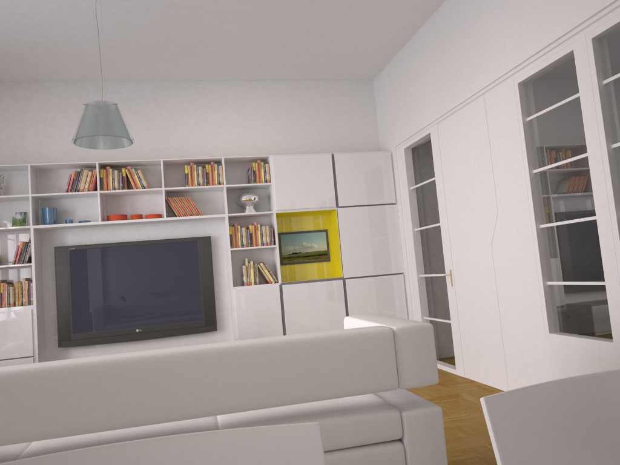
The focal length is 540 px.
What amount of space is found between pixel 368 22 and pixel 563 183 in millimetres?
2628

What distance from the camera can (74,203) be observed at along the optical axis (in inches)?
233

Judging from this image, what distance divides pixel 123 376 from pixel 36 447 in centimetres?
50

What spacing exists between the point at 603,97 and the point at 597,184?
20.5 inches

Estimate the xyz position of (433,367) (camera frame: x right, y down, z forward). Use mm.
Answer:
(529, 623, 2293)

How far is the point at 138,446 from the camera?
66 cm

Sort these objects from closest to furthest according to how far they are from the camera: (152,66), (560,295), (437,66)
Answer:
(560,295) < (437,66) < (152,66)

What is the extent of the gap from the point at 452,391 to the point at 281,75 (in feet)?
13.3

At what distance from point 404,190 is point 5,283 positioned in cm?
437

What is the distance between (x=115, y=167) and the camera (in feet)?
19.9

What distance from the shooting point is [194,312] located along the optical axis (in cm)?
600

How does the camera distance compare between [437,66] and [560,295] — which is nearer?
[560,295]

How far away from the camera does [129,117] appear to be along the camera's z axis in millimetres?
6242

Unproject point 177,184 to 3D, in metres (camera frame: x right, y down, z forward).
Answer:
(-1.53, -0.42, 6.19)

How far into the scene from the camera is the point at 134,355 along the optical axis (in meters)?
2.05

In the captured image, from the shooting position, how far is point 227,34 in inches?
208

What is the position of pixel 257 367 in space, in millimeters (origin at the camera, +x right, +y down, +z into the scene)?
(-208, 579, 2128)

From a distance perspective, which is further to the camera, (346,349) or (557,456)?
(346,349)

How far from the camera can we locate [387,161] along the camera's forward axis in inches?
254

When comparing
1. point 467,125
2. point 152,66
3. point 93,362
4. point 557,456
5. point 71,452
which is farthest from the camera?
point 152,66

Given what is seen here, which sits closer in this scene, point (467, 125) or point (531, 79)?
point (531, 79)

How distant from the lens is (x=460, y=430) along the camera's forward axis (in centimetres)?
352

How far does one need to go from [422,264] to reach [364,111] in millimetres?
2154
